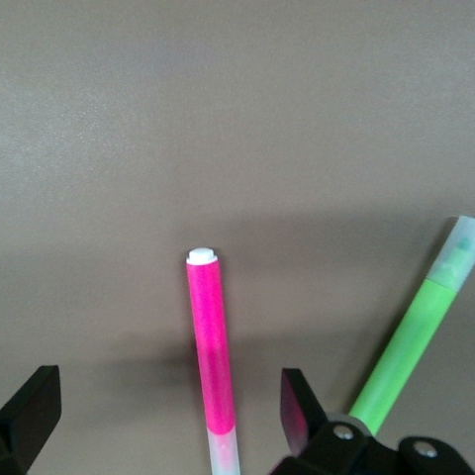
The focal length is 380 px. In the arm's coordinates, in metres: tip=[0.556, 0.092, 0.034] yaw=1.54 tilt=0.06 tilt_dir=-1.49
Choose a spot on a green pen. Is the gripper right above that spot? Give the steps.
Green pen: at (420, 327)
Where the gripper would land: (183, 342)
Offset right in the picture ≈ 0.118 m
Offset up in the picture ≈ 0.013 m
Picture right, in the arm's axes = (cos(yaw), sin(yaw)) = (cos(1.54), sin(1.54)) = (0.031, 1.000)
Picture up, in the arm's axes = (-sin(yaw), cos(yaw)) = (-1.000, 0.031)
Move = offset right × picture right + offset up × picture up = 0.118 × (0.031, 1.000) + 0.013 × (-1.000, 0.031) = (-0.009, 0.118) m
New position = tip + move = (0.556, 0.092) + (-0.009, 0.118) = (0.547, 0.210) m
Length of the move = √((-0.009)² + 0.118²) = 0.118 m
Lined up (within 0.02 m)? 0.118 ≥ 0.02, so no
